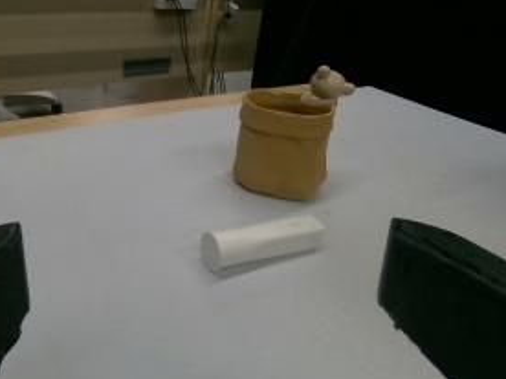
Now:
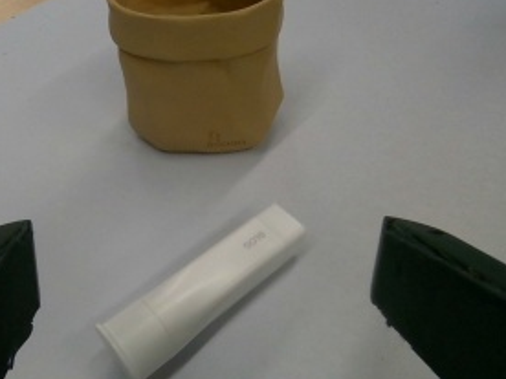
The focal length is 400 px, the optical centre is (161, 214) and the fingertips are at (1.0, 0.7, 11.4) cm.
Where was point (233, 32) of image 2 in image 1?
[305, 124]
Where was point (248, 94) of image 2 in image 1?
[306, 162]
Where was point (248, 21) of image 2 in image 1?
[314, 121]
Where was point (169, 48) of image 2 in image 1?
[269, 126]
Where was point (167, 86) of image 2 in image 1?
[262, 148]
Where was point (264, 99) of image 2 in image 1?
[315, 170]
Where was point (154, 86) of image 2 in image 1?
[254, 148]
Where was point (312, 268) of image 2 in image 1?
[327, 257]
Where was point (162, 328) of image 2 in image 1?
[240, 243]
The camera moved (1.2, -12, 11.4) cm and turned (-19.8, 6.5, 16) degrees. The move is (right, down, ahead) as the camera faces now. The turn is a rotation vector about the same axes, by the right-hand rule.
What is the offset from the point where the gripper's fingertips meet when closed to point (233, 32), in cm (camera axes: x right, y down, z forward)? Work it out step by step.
Match in image 1: (305, 124)
Lens distortion: small
Without the rotation = (305, 124) rotated by (19.8, -6.5, -16) degrees = (220, -71)
Parallax in y = -71 - 32 = -103 px
Pixels from centre = -71 - 214 = -285 px
Depth = (focal length * move down - pixels from centre * move ahead) / parallax = (400 * (-12) - (-285) * 11.4) / (-103) = (-4800 - (-3249)) / (-103) = -1551 / (-103) = 15.1 cm
Right of the camera = (x - centre x) * depth / focal length = (233 - 161) * 15.1 / 400 = 2.7 cm
Down from the camera = (y - centre y) * depth / focal length = (32 - 214) * 15.1 / 400 = -6.9 cm
Offset = (right, down, depth) - fingertips = (2.7, -6.9, 15.1) - (1.0, 0.7, 11.4) = (1.7, -7.6, 3.7) cm
Would closing now pinch that exact spot? no
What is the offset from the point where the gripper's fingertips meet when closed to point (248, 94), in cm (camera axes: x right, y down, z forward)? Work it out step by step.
Match in image 1: (306, 162)
Lens distortion: small
Without the rotation = (306, 162) rotated by (19.8, -6.5, -16) degrees = (230, -23)
Parallax in y = -23 - 94 = -117 px
Pixels from centre = -23 - 214 = -237 px
Depth = (focal length * move down - pixels from centre * move ahead) / parallax = (400 * (-12) - (-237) * 11.4) / (-117) = (-4800 - (-2701.8)) / (-117) = -2098.2 / (-117) = 17.9 cm
Right of the camera = (x - centre x) * depth / focal length = (248 - 161) * 17.9 / 400 = 3.9 cm
Down from the camera = (y - centre y) * depth / focal length = (94 - 214) * 17.9 / 400 = -5.4 cm
Offset = (right, down, depth) - fingertips = (3.9, -5.4, 17.9) - (1.0, 0.7, 11.4) = (2.9, -6.1, 6.5) cm
Would closing now pinch that exact spot? no
